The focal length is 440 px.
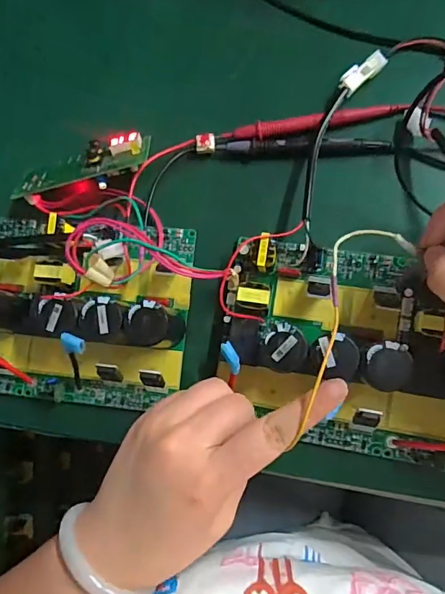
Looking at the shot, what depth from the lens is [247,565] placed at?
260mm

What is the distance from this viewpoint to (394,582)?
0.246 m

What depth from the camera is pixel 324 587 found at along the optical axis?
0.239 metres

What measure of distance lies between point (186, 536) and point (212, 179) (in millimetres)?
261

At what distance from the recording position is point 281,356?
0.891 ft

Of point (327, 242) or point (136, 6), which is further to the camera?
point (136, 6)

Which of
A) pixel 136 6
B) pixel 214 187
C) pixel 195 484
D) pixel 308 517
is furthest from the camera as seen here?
pixel 308 517

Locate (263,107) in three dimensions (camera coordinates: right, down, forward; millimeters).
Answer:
(43, -195, 458)

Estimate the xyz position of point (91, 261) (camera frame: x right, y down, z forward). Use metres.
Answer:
(-0.087, -0.024, 0.294)

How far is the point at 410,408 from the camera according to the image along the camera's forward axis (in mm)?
306

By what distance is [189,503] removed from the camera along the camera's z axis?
0.726 ft

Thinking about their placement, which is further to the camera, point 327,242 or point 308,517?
point 308,517

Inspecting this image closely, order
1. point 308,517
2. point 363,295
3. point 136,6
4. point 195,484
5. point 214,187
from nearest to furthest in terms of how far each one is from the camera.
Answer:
point 195,484 → point 363,295 → point 214,187 → point 136,6 → point 308,517

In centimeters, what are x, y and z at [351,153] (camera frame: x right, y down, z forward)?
(9.6, -10.7, 33.0)

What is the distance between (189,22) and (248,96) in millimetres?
87

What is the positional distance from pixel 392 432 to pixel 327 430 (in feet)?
0.144

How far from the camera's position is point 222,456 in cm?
22.2

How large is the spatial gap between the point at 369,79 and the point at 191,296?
0.695 ft

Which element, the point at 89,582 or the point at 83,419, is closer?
the point at 89,582

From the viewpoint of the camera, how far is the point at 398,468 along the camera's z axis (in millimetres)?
375

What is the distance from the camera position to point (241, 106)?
457 mm

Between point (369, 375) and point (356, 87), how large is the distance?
0.210 meters

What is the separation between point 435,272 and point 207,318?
16.2 centimetres
